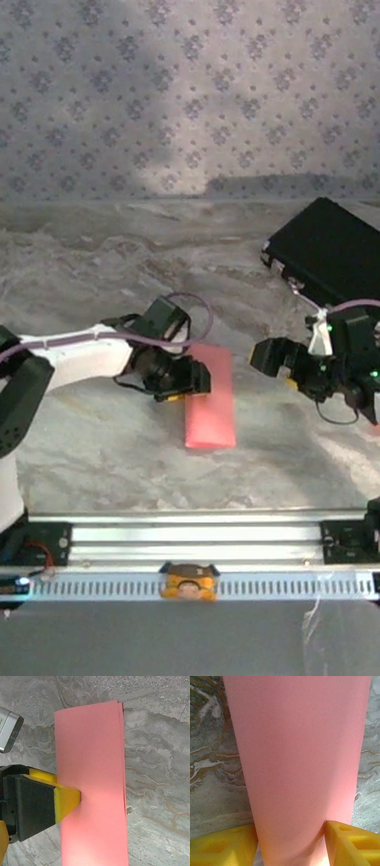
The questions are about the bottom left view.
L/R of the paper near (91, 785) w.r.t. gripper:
Left
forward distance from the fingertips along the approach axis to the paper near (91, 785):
0.112 m
